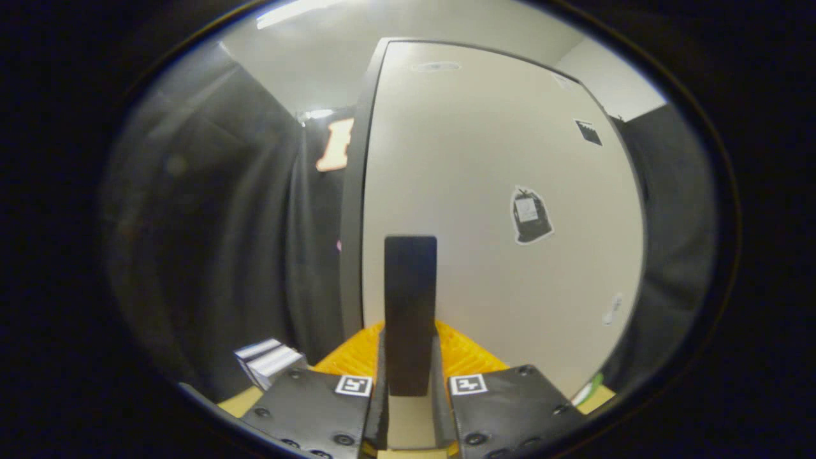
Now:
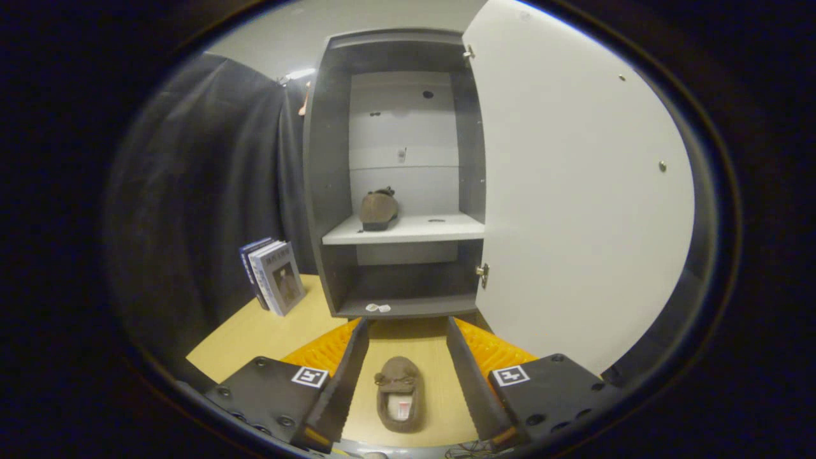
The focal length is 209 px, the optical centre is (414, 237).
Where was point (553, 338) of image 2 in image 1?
out of view
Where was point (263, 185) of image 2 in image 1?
[267, 254]
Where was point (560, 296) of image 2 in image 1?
out of view
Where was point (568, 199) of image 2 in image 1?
out of view
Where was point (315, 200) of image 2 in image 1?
hidden
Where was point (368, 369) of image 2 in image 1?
out of view
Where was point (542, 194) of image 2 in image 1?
out of view
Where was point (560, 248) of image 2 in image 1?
out of view
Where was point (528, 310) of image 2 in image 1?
out of view
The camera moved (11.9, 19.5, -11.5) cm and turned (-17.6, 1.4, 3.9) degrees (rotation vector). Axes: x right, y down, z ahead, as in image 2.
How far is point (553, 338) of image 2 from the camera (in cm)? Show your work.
Same point in image 1: out of view, so can't triangulate
Estimated depth ~ 19.4 cm
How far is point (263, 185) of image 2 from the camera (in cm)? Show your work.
Same point in image 1: (267, 254)
Lens distortion: too large to triangulate
Estimated depth ~ 79.3 cm
